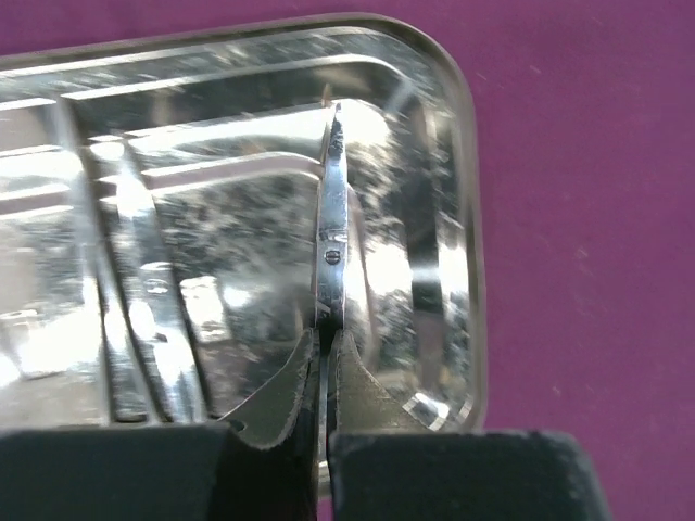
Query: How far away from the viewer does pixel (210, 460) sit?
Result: 32 millimetres.
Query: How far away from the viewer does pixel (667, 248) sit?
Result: 160 millimetres.
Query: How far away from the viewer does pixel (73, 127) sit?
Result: 120 millimetres.
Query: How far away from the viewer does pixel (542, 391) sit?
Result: 174 millimetres.
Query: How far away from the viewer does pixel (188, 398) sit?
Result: 152 millimetres.
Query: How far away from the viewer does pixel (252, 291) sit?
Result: 143 millimetres.
